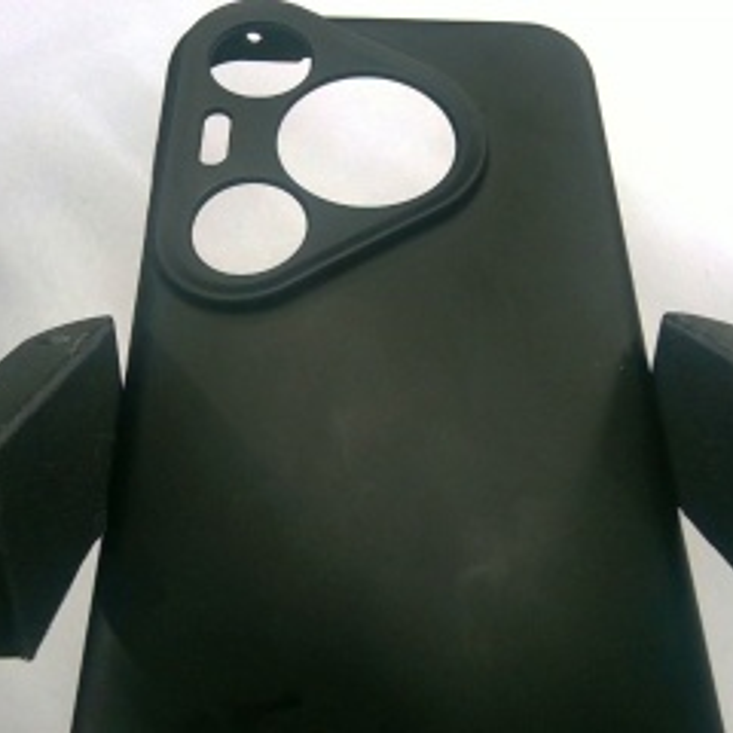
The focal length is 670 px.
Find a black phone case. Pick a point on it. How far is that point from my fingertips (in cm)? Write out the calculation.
Where the fingertips would meet: at (390, 404), depth ≈ 11.2 cm
Black phone case: at (395, 554), depth ≈ 8.3 cm
Ahead = object depth - fingertip depth = 8.3 - 11.2 = -2.9 cm
Right of the fingertips ≈ -0.2 cm
Down from the fingertips ≈ 1.7 cm
Total distance = sqrt(ahead^2 + right^2 + down^2) = sqrt((-2.9)^2 + (-0.2)^2 + 1.7^2) = 3.4 cm
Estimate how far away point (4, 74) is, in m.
0.33
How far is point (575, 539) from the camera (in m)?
0.08
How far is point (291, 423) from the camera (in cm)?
8.9
